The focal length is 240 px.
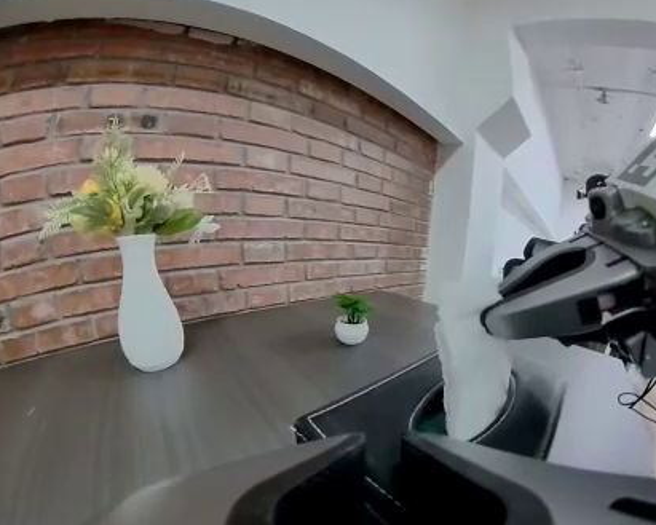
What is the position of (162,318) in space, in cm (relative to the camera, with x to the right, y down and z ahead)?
(-26.1, 7.4, 34.8)

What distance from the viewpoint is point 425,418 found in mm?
115

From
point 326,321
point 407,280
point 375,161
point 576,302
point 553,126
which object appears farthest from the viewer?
point 553,126

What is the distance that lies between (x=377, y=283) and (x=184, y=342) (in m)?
0.674

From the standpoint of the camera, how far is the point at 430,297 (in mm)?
1093

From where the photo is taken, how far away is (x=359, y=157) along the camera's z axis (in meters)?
0.801

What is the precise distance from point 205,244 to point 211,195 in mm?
113

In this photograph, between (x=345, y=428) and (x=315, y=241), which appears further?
(x=315, y=241)

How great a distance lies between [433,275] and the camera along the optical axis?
3.540ft

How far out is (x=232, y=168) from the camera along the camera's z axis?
0.582 m

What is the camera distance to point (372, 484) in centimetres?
8.1

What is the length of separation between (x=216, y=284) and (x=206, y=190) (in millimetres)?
217

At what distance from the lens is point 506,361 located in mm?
134

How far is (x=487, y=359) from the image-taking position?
0.425ft

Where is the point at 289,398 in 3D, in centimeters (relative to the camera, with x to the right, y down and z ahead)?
(-5.4, 16.7, 27.5)

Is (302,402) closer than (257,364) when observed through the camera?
Yes

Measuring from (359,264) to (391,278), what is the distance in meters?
0.190
